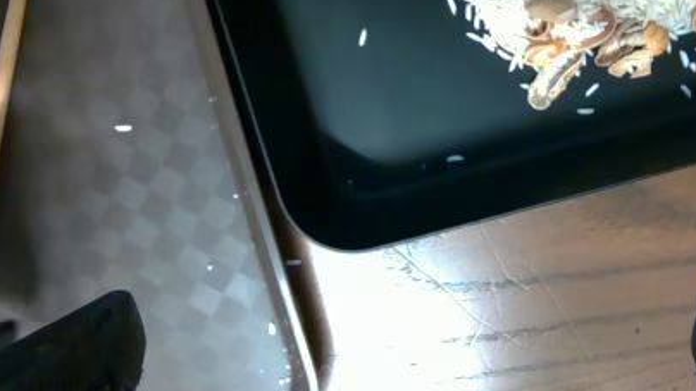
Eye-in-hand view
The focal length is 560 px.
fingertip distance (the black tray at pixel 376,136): 13.8 centimeters
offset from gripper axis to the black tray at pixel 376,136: left by 1.3 centimeters, down by 2.5 centimeters
